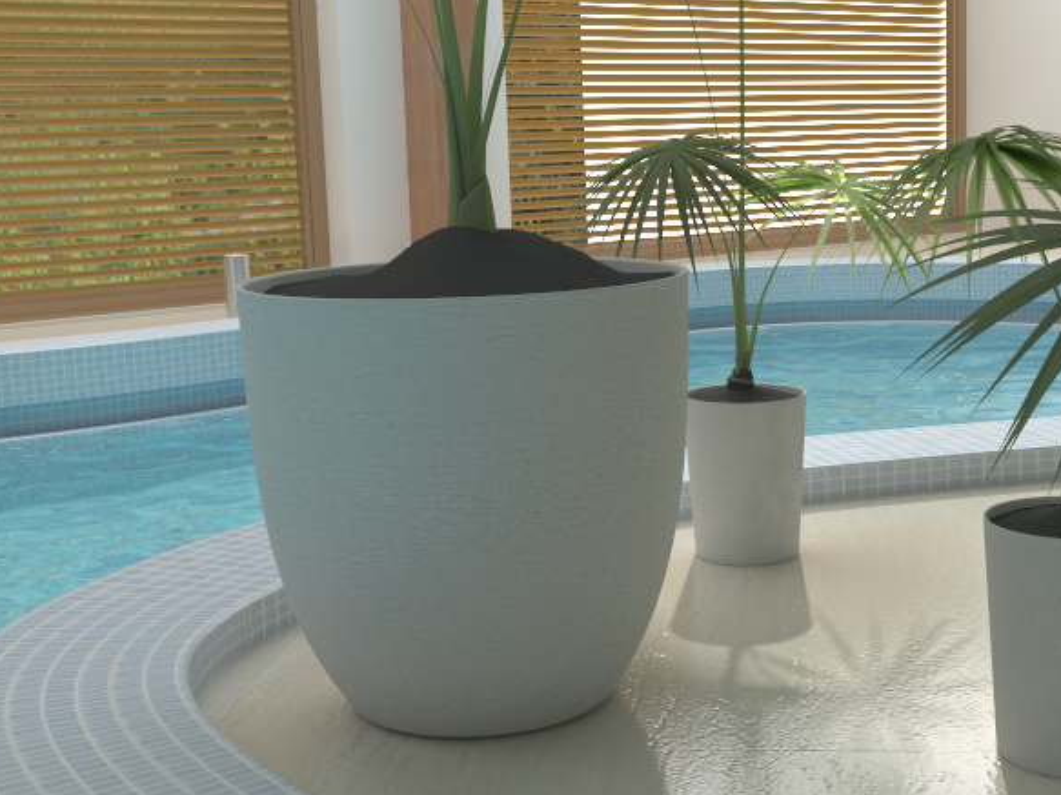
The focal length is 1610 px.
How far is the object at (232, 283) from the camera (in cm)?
744.4
